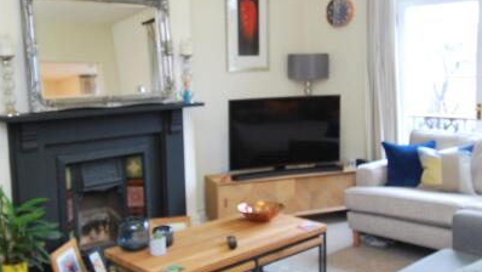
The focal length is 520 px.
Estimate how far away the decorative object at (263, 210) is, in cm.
331.6
